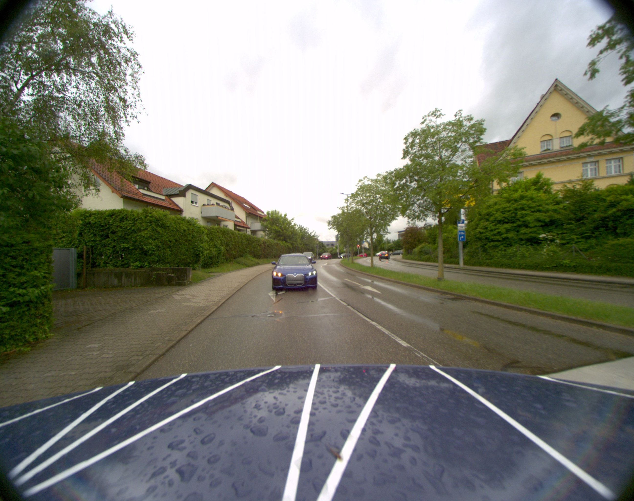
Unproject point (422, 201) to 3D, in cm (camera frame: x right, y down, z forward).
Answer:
(442, -219, 941)

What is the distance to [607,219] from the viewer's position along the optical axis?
12744mm

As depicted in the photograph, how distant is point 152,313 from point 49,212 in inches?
131

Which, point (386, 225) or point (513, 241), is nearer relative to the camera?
point (386, 225)

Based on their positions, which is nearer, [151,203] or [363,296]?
[363,296]

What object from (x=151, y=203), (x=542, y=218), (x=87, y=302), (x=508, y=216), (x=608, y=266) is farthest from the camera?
(x=151, y=203)

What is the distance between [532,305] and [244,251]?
22.9m

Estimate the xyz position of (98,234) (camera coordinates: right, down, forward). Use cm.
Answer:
(-997, -83, 1009)

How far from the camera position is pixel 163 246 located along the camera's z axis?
10.3 metres

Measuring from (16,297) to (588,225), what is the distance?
2388 centimetres

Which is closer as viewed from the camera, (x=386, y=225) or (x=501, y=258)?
(x=386, y=225)

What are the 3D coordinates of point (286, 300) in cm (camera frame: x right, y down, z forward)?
(-110, 163, 771)

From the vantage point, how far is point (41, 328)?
12.7 ft

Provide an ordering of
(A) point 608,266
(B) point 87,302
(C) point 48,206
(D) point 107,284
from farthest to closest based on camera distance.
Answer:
(A) point 608,266 → (D) point 107,284 → (B) point 87,302 → (C) point 48,206

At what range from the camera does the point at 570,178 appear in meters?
22.7

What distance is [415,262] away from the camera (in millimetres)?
33045

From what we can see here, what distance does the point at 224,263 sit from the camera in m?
19.1

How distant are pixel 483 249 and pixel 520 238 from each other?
2.49 meters

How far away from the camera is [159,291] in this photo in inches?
360

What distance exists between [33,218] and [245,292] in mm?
6251

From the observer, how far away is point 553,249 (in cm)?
1559

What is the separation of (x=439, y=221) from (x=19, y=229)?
33.9 feet

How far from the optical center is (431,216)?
828cm
